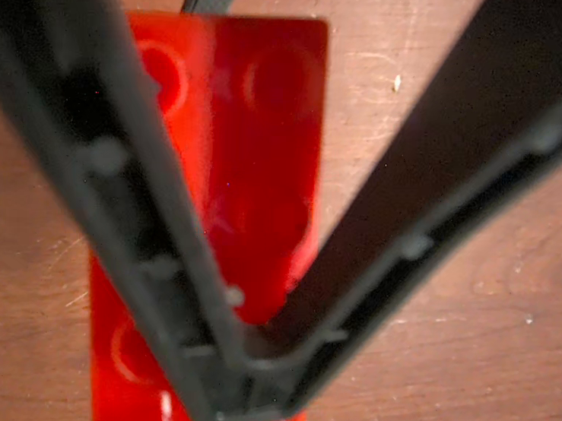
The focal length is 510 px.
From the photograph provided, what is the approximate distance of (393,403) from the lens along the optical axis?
0.262 m

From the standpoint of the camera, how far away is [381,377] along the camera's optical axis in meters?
0.256

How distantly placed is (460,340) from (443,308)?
0.018 metres

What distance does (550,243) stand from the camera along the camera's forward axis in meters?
0.259

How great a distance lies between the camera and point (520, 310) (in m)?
0.266

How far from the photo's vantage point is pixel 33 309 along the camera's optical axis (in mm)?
201

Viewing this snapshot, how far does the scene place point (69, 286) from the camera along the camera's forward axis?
0.203 meters

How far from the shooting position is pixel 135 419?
7.2 cm

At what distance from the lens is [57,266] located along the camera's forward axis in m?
0.199

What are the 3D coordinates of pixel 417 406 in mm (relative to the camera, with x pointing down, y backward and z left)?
(85, -266, -60)

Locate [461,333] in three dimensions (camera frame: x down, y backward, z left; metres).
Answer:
(0.052, -0.261, -0.079)

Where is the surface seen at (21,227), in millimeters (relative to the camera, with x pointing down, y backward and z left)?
(7, -191, 105)

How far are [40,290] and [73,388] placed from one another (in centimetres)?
4.4

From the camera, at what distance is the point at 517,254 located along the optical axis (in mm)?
256

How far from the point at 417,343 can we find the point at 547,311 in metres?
0.064
